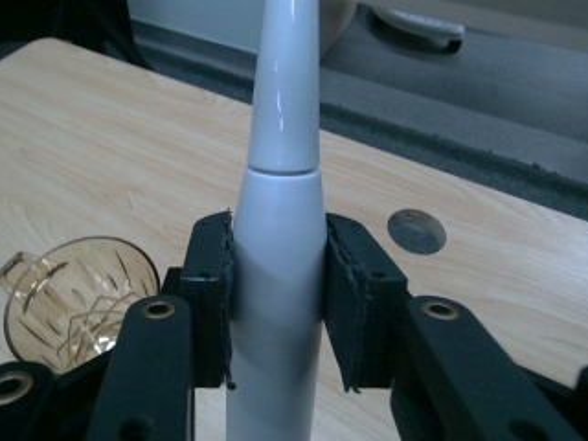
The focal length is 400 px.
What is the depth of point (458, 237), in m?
0.345
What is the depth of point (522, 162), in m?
1.250
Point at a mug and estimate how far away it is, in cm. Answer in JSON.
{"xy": [78, 300], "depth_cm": 25.3}
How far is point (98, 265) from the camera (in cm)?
23.8
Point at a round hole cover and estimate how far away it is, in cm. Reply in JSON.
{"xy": [414, 228], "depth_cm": 35.4}
